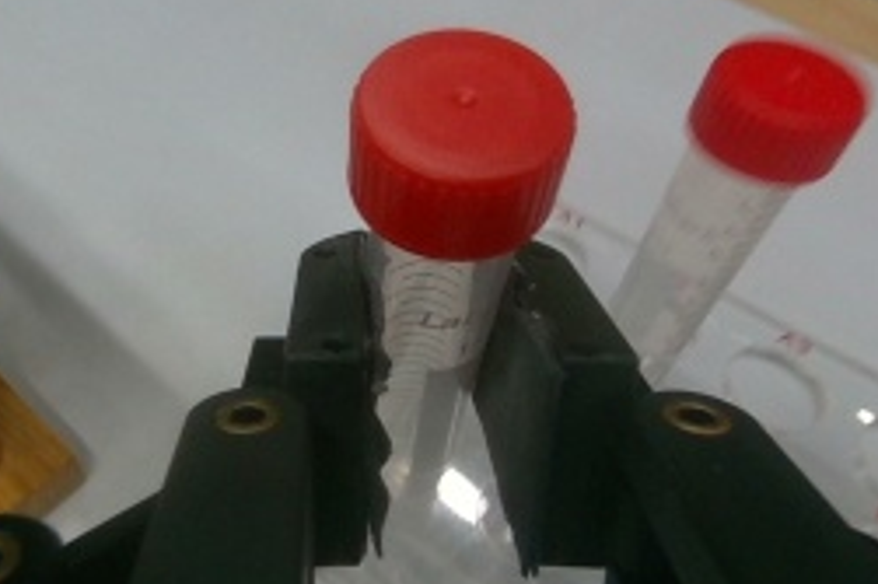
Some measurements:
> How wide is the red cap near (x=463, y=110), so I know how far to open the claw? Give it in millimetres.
16 mm.
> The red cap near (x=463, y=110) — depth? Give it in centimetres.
5.5 cm.
